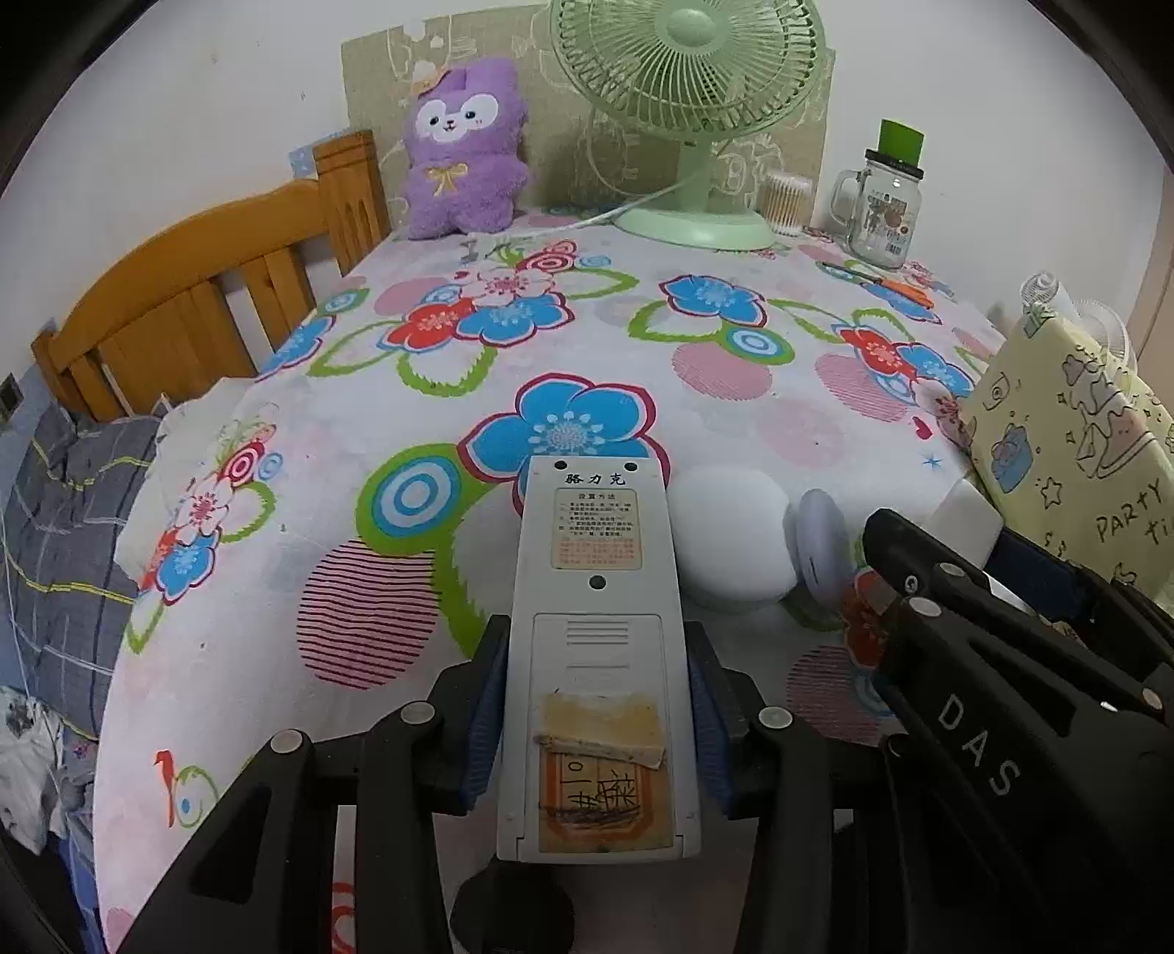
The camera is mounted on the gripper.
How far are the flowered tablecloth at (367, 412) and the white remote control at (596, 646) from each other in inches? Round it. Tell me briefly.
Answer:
~7 inches
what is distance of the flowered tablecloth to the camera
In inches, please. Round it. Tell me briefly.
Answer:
About 8 inches.
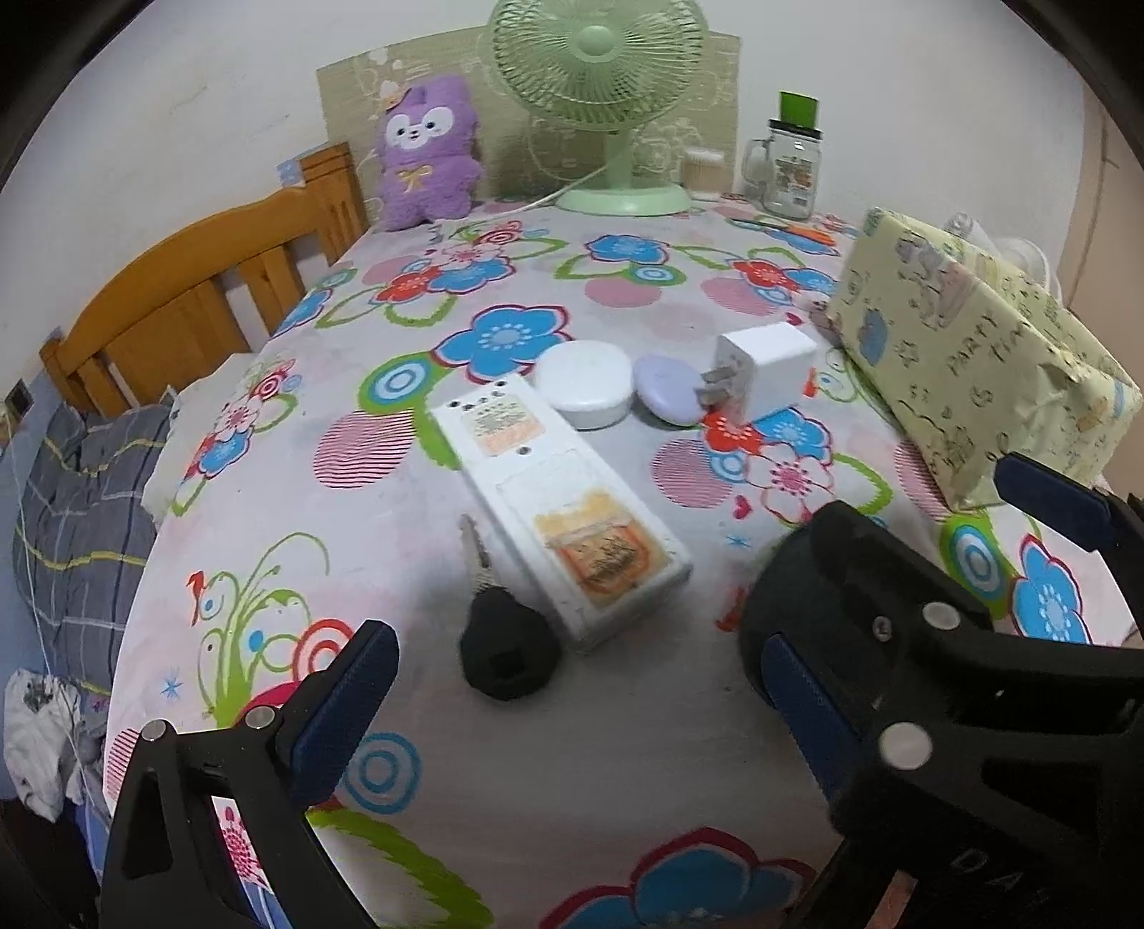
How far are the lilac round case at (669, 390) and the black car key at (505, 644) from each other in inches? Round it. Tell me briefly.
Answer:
~5 inches
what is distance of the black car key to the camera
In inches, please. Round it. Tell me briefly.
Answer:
About 5 inches.
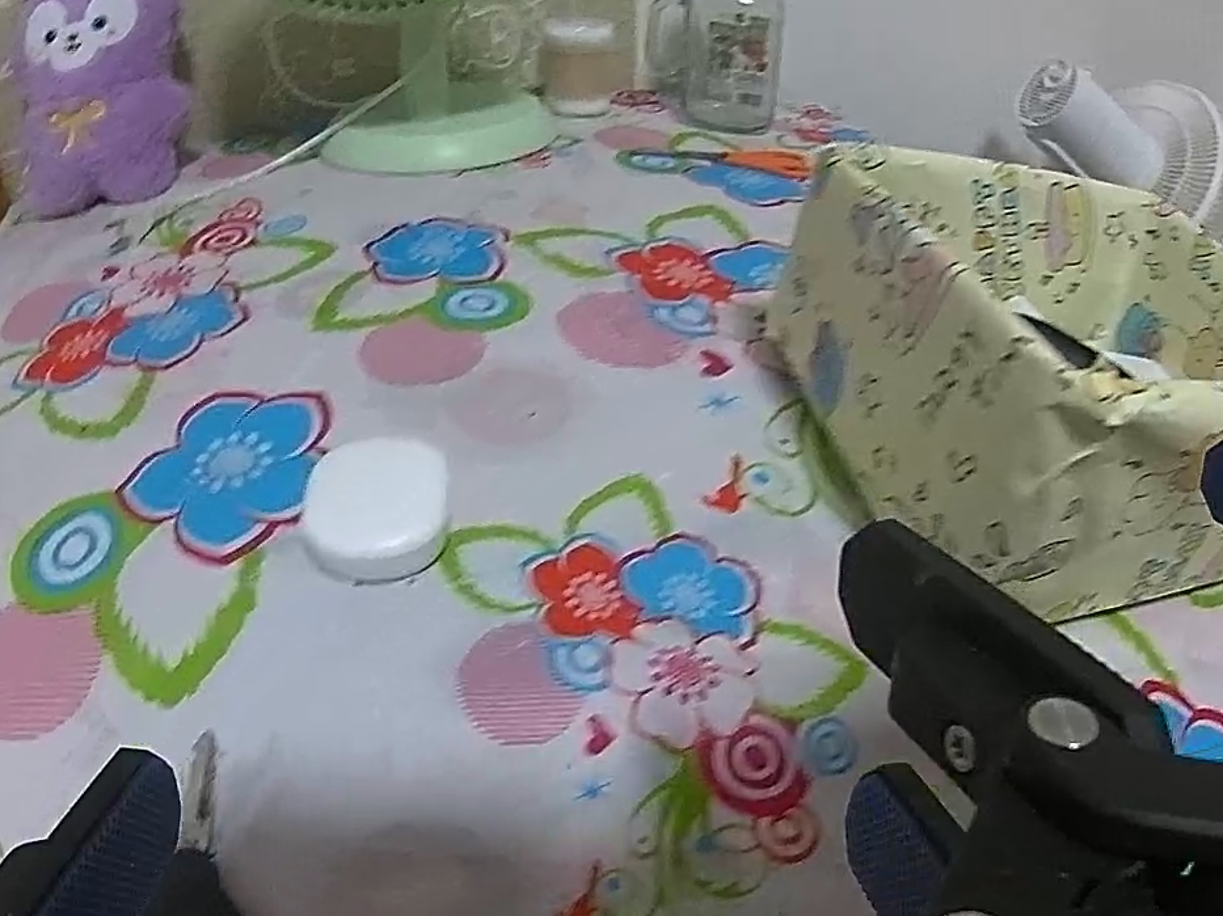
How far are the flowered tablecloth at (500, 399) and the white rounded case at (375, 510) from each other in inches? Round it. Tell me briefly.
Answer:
~3 inches
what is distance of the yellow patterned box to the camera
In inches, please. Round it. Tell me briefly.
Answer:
About 6 inches.
